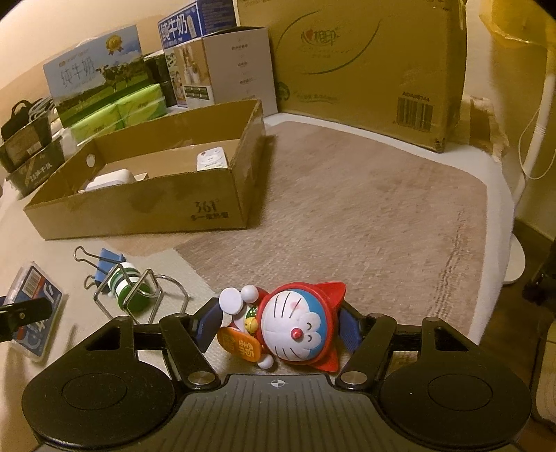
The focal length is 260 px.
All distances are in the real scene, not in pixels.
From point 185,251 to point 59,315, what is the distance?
0.159 meters

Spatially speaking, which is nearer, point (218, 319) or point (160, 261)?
point (218, 319)

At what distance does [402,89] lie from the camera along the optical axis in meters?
0.291

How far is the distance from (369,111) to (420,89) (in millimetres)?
95

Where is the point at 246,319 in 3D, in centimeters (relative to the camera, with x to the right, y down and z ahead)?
(-1.5, 3.9, 12.5)

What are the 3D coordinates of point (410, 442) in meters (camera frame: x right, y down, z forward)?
(0.026, 0.039, 0.034)

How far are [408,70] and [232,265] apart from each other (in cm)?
33.7

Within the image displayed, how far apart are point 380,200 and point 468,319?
14.8 cm

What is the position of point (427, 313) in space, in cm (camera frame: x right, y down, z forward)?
(10.7, 5.2, 15.9)

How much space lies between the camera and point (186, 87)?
0.425 meters

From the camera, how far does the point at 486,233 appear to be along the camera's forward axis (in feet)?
0.659

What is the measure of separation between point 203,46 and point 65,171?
12.05 inches

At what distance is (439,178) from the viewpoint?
267 mm

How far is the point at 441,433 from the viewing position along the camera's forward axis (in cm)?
3.3

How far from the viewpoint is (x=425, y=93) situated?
10.65 inches

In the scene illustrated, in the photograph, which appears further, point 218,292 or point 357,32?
point 357,32

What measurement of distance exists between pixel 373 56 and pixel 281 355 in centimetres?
38.5

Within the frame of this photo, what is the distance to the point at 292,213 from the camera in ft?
0.830

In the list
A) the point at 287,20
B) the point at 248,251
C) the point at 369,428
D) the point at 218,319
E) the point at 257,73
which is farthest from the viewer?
the point at 257,73

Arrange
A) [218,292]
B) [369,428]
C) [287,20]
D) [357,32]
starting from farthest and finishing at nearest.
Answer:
1. [287,20]
2. [357,32]
3. [218,292]
4. [369,428]

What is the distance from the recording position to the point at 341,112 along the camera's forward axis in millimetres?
390

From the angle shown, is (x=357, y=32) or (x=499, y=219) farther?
(x=357, y=32)

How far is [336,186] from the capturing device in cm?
27.7
